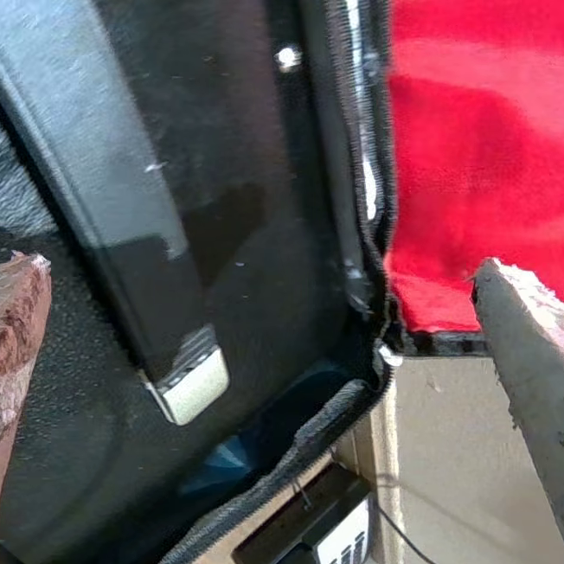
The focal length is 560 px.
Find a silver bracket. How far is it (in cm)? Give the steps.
Location: (182, 385)
Opposite edges: (156, 401), (228, 377)
Size in the image = √((228 − 156)² + (401 − 377)²) = 76 px
True size ≈ 3.3 cm
Distance = focal length × true size / size in the image = 560 × 3.3 / 76 = 24.3 cm
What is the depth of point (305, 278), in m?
0.234
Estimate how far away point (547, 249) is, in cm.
20.8
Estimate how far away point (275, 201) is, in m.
0.208
